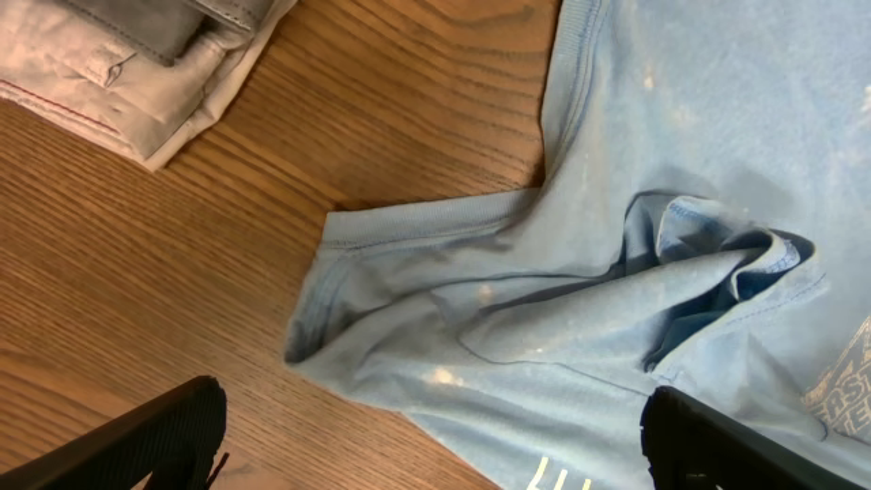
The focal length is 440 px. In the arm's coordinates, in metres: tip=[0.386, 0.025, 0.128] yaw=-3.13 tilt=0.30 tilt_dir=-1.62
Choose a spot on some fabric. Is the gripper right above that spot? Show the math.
Fabric: pixel (504, 312)
Going straight down, the gripper lands at: (430, 273)
Gap right in the image: about 0.038 m
Gap up in the image: about -0.020 m
Image right, in the arm's axes = (cos(yaw), sin(yaw)) = (cos(-3.13), sin(-3.13)) = (-1.000, -0.012)
Image up, in the arm's axes = (-sin(yaw), cos(yaw)) = (0.012, -1.000)
Move = gap right * image right + gap up * image up = 0.038 * (-1.000, -0.012) + (-0.020) * (0.012, -1.000) = (-0.038, 0.020) m
Goal = tip + move = (0.386, 0.025) + (-0.038, 0.020) = (0.348, 0.045) m
Length of the move = sqrt((-0.038)^2 + 0.020^2) = 0.043 m
Lined up (within 0.02 m)? 0.043 >= 0.02, so no
